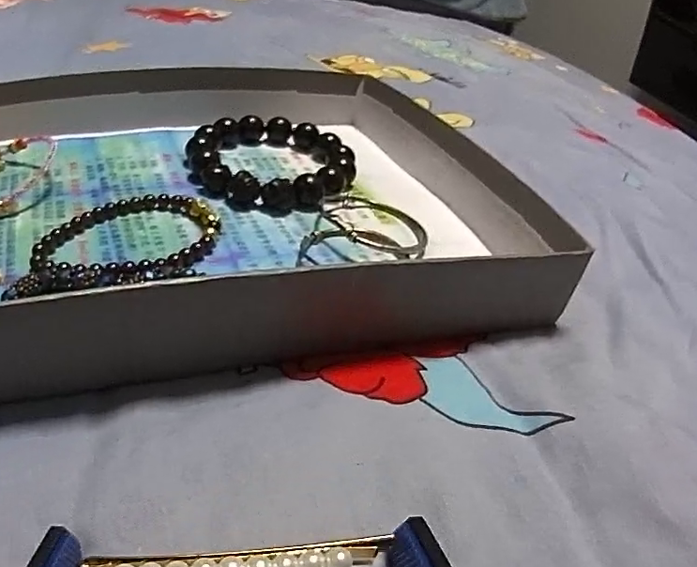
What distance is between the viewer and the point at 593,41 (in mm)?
1788

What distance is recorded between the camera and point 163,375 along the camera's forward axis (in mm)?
148

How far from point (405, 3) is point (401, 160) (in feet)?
3.12

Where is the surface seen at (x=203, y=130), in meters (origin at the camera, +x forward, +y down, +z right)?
(0.271, -0.077, -0.068)

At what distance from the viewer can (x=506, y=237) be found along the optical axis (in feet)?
0.81

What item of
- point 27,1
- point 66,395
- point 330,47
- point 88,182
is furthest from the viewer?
point 27,1

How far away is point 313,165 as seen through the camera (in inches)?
11.46

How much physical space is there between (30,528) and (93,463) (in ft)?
0.07

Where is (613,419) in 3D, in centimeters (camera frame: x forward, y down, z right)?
(17.8, 4.1, 9.1)

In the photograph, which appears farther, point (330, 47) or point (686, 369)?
point (330, 47)

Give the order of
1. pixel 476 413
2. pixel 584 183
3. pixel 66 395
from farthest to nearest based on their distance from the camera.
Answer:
1. pixel 584 183
2. pixel 476 413
3. pixel 66 395

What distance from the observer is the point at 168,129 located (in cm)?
29.5

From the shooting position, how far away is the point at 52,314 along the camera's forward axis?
121 millimetres

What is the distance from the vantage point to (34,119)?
0.848 ft

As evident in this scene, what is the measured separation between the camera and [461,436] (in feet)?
0.51

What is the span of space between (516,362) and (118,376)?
0.421 feet

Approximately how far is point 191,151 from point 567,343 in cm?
18.2

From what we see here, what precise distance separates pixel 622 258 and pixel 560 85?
55.9 cm

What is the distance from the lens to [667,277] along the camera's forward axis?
28.9 cm

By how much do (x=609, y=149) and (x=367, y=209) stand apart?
1.155ft

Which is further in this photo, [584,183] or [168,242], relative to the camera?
[584,183]

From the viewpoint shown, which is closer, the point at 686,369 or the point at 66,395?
the point at 66,395

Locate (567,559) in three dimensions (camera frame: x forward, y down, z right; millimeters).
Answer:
(127, 66, 58)
